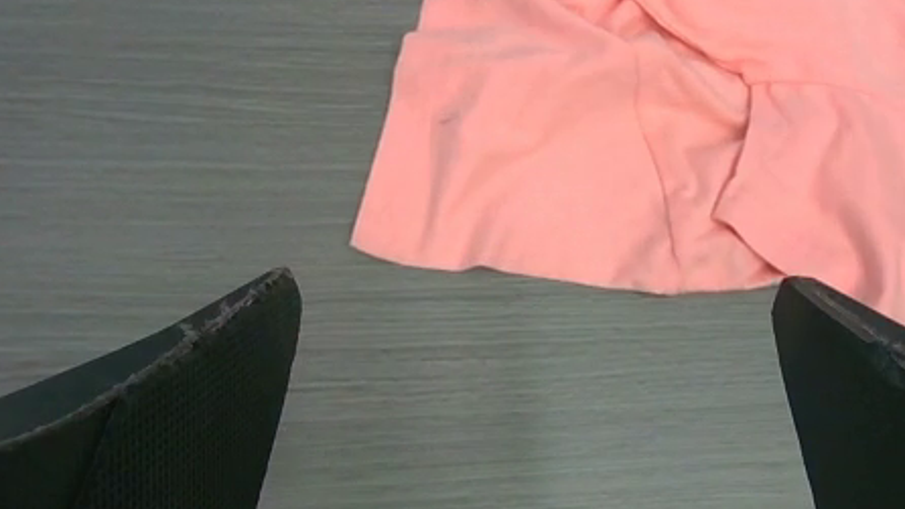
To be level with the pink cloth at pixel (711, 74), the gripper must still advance 10.7 inches.
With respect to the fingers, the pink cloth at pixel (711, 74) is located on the right.
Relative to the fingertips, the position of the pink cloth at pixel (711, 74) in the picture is higher.
